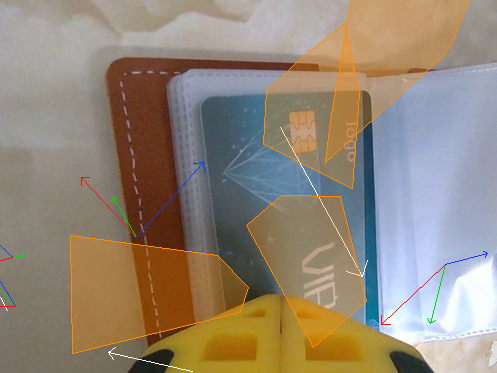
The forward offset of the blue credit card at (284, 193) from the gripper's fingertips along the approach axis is 1.5 cm.
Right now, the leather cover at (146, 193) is 4.7 cm from the gripper tips.
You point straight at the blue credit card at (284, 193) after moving 0.1 cm to the right and 2.9 cm up.
